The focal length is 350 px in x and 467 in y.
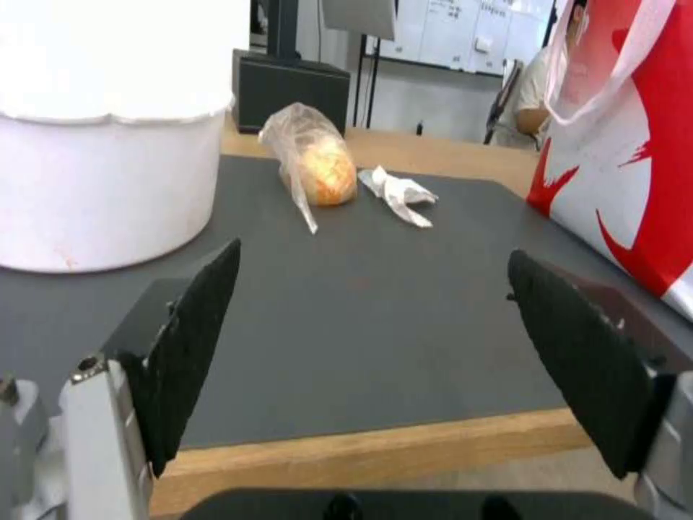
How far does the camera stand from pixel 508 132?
7.755 ft

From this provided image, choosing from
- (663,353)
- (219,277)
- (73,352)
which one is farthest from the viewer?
(73,352)

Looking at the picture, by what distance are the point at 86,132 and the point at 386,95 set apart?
3.339 metres

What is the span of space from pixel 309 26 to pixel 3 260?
9.796 ft

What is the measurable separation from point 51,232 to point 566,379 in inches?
10.63

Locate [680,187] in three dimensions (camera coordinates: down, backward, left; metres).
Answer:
(-0.051, -0.317, -0.306)

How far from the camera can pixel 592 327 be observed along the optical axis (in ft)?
0.278

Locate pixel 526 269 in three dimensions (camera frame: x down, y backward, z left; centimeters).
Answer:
(0.2, -11.2, -5.8)

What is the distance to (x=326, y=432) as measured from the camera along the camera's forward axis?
17.9cm

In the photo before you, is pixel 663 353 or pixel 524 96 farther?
pixel 524 96

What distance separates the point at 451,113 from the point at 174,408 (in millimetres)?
3793

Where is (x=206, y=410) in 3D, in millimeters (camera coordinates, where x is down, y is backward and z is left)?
(56, -176, 71)

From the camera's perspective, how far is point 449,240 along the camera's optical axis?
1.275 feet

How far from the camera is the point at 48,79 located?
33.3cm

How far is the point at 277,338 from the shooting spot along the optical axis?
8.91 inches

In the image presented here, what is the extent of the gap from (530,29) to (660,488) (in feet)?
12.982

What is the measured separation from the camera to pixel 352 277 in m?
0.297

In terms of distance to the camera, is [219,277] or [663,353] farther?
[219,277]

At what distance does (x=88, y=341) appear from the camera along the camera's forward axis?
0.631 ft

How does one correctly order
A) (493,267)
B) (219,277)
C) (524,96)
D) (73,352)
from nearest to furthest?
(219,277), (73,352), (493,267), (524,96)

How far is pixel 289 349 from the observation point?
8.67 inches

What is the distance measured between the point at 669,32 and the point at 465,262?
0.230 metres

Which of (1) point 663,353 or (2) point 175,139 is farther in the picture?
(2) point 175,139
